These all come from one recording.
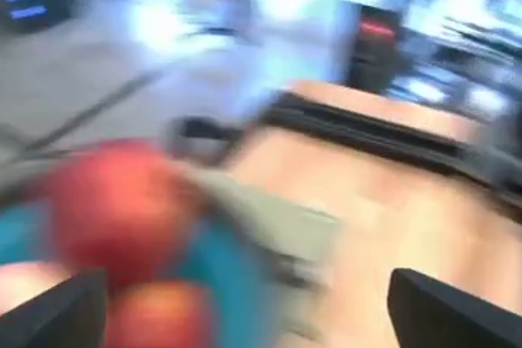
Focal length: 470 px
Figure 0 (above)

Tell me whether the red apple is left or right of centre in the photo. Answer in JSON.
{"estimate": "left"}
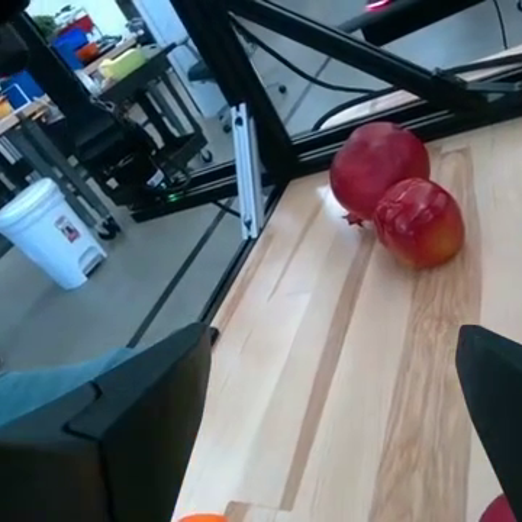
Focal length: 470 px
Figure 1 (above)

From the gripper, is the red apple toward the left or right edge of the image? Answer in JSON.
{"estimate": "right"}
